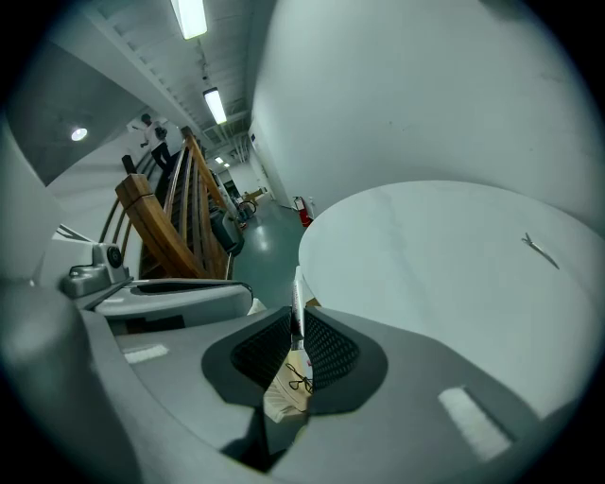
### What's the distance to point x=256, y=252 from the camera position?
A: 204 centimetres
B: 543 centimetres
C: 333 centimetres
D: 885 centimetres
A

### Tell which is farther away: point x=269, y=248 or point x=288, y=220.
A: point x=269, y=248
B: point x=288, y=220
B

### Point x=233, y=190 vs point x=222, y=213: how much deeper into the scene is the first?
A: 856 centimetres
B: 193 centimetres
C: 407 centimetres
B

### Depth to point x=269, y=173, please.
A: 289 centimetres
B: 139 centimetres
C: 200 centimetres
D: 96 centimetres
A

